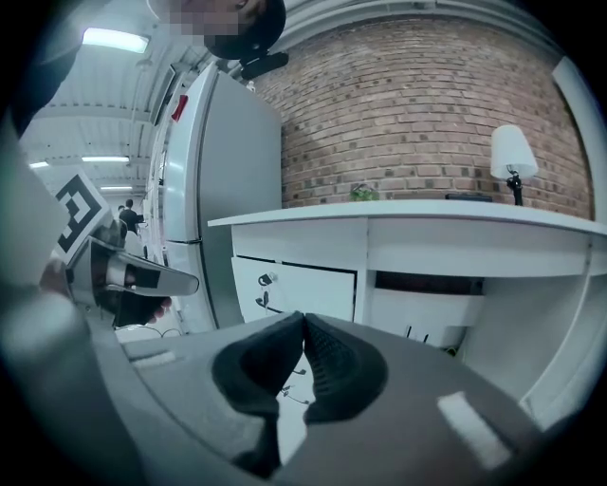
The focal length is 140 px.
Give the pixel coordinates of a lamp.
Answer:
[512,158]

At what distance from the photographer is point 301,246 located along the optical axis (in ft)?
0.801

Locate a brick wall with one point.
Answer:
(409, 104)

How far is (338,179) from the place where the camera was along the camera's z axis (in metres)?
0.731

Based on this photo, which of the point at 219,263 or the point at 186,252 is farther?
the point at 219,263

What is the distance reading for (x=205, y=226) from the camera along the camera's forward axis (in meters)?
0.467

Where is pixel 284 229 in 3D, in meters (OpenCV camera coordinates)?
(-0.036, -0.022, 0.258)

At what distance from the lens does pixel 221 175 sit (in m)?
0.504

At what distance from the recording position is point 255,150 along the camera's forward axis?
0.646 metres

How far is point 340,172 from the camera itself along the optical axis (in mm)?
719

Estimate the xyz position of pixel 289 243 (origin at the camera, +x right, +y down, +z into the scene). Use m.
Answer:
(-0.025, 0.004, 0.256)

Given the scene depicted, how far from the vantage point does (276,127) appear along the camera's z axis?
76.1cm

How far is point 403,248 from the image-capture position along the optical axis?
17.4 centimetres

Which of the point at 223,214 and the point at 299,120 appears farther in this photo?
the point at 299,120

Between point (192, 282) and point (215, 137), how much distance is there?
60.0 centimetres

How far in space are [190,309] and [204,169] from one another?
63.3cm

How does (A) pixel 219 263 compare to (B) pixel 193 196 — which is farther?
(A) pixel 219 263

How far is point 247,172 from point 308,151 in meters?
0.411

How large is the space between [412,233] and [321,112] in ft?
3.149
